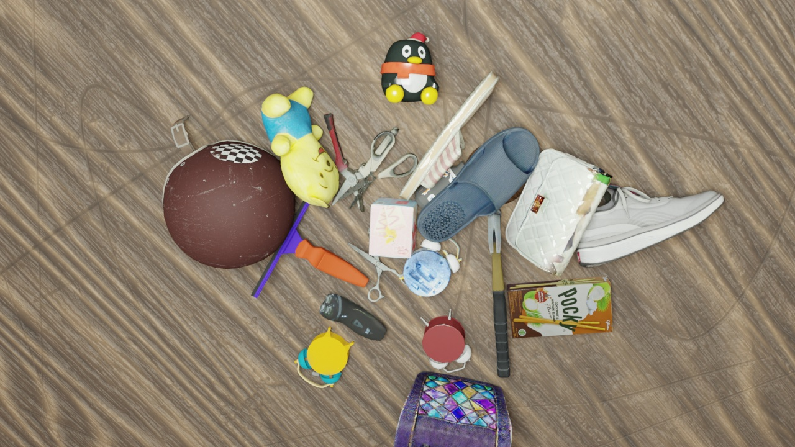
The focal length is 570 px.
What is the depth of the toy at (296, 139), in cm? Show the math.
Edges: (283, 95), (319, 207)
Real size parallel to the image plane ≈ 20.7 cm
Size in pixels = sqrt((319 - 283)^2 + (207 - 95)^2) = 118 px
Depth = focal length * real size / size in pixels = 570 * 20.7 / 118 = 100.0 cm
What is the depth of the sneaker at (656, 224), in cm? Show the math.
Edges: (577, 254), (723, 195)
Real size parallel to the image plane ≈ 27.3 cm
Size in pixels = sqrt((723 - 577)^2 + (254 - 195)^2) = 157 px
Depth = focal length * real size / size in pixels = 570 * 27.3 / 157 = 99.1 cm
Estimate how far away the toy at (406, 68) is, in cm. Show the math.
Edges: (415, 32), (414, 101)
Real size parallel to the image plane ≈ 11.7 cm
Size in pixels = sqrt((415 - 414)^2 + (101 - 32)^2) = 69 px
Depth = focal length * real size / size in pixels = 570 * 11.7 / 69 = 96.7 cm
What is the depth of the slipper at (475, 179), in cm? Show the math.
Edges: (528, 130), (429, 240)
Real size parallel to the image plane ≈ 25.5 cm
Size in pixels = sqrt((528 - 429)^2 + (240 - 130)^2) = 148 px
Depth = focal length * real size / size in pixels = 570 * 25.5 / 148 = 98.2 cm
